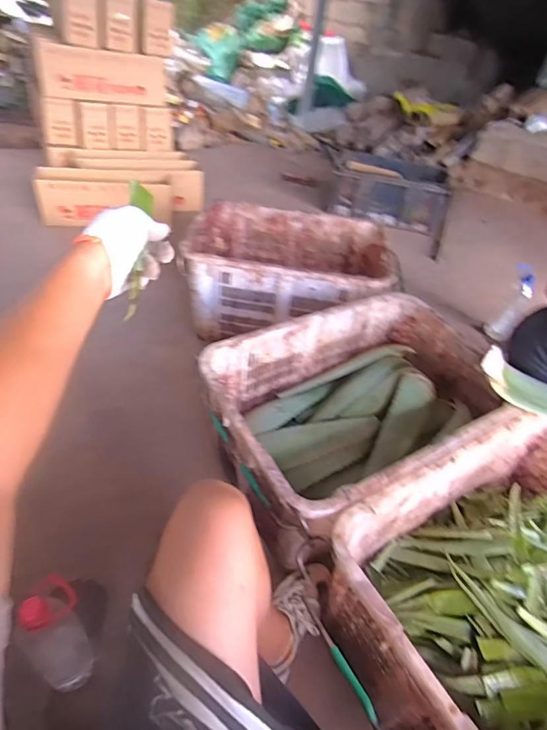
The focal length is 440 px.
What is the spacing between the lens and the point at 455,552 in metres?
0.916

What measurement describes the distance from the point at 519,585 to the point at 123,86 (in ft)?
8.828

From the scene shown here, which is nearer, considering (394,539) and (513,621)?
(513,621)

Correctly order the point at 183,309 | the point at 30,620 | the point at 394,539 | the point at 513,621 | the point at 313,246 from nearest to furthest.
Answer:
1. the point at 30,620
2. the point at 513,621
3. the point at 394,539
4. the point at 183,309
5. the point at 313,246

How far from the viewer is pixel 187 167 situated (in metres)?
2.429

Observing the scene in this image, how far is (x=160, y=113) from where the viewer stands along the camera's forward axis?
246.3 cm

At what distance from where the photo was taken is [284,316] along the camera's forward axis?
149.1cm

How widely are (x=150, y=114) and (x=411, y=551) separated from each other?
251.4 cm

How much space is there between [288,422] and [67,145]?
2.141 metres

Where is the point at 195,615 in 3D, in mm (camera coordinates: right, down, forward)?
(-86, 273, 485)

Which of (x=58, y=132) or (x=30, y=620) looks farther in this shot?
(x=58, y=132)

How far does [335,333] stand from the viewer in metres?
1.266

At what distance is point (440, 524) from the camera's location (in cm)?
102.1

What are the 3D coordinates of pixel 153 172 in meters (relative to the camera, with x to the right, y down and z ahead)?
(-0.625, -1.001, 2.311)

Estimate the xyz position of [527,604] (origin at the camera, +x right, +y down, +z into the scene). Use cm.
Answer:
(46.5, 43.8, 81.1)

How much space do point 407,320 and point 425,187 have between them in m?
1.623

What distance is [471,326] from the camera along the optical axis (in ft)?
6.572

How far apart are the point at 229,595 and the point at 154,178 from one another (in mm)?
2231

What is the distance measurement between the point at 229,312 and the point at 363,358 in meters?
0.480

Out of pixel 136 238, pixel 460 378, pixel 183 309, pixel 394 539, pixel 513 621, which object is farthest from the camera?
pixel 183 309

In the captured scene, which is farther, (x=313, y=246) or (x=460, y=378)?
(x=313, y=246)

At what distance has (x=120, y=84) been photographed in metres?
2.297

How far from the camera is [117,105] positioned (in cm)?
235.3
